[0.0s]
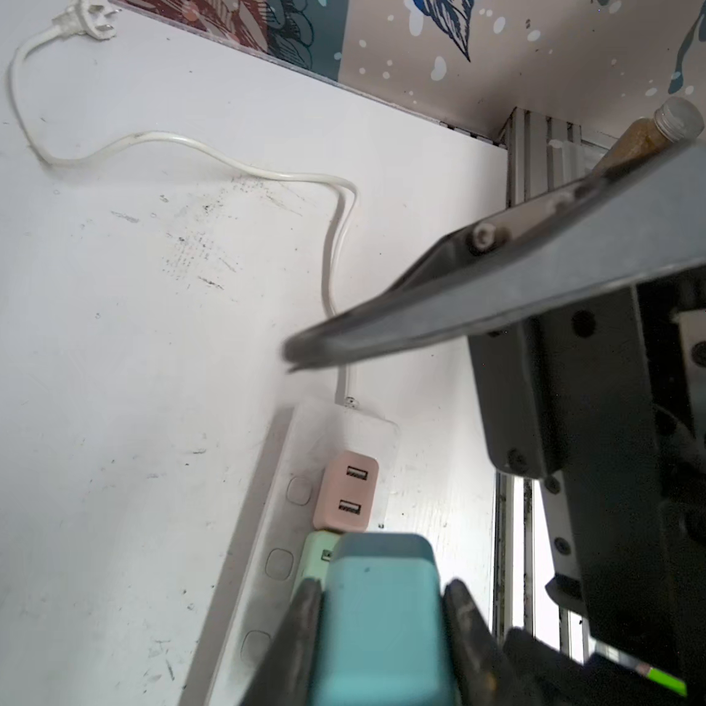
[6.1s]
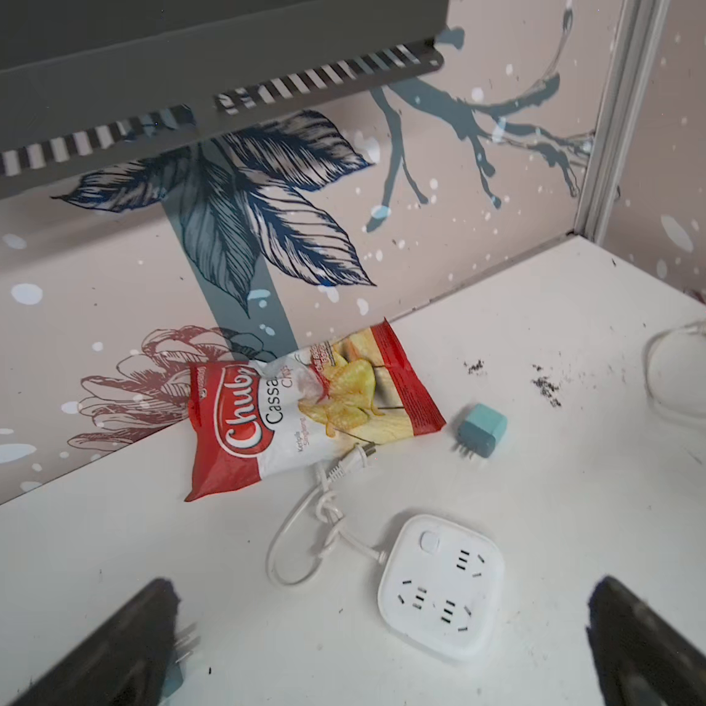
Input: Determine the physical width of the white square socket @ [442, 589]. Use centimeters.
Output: 9.9 cm.
